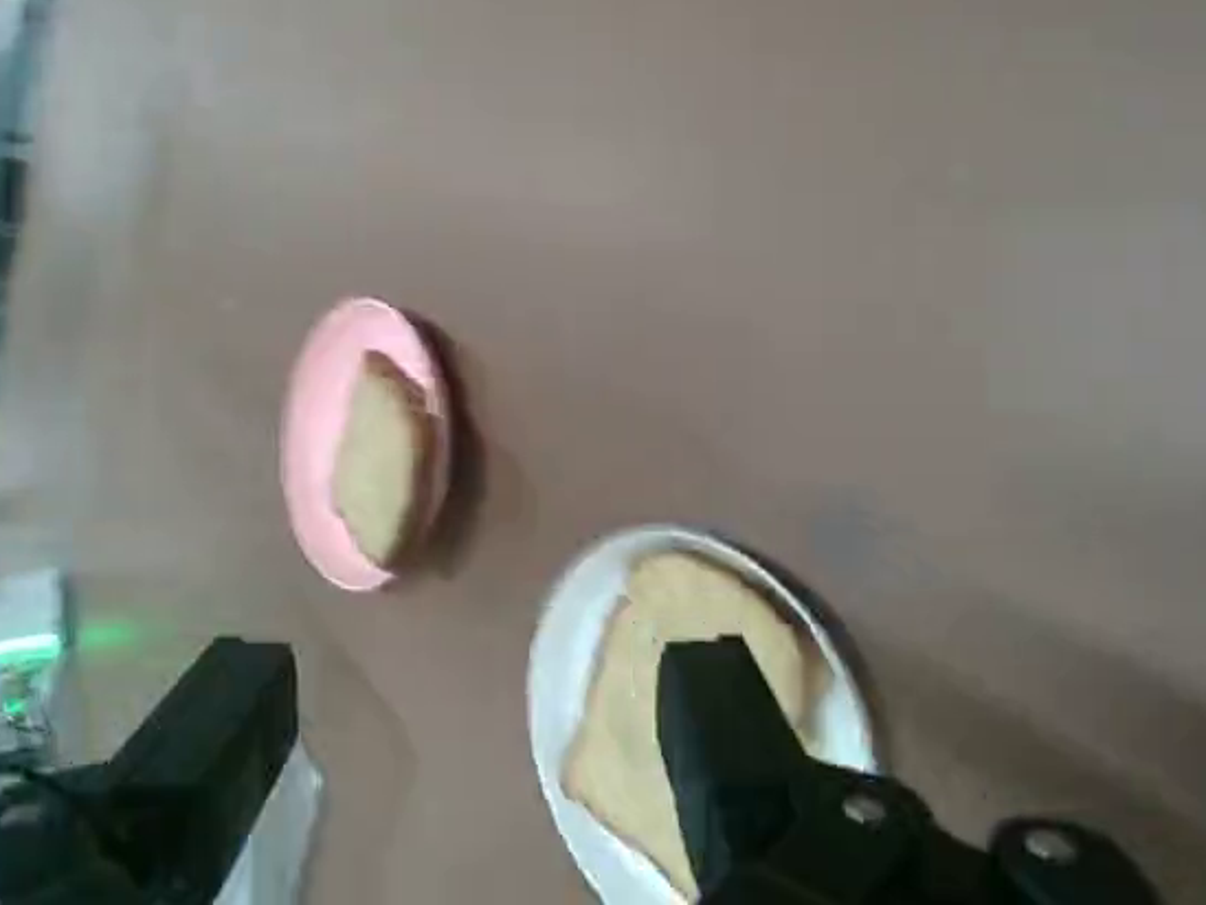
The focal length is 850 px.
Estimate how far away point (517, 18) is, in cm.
52.4
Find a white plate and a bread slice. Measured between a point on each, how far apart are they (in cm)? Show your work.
White plate: at (585, 596), depth ≈ 42.5 cm
Bread slice: at (385, 444), depth ≈ 52.2 cm
Difference in the image plane ≈ 13.6 cm
Depth difference = 52.2 − 42.5 = 9.7 cm
Total distance = √(difference in the image plane² + depth difference²) = √(13.6² + 9.7²) = 16.7 cm
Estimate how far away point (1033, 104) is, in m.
0.30
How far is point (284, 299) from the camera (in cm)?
74.0
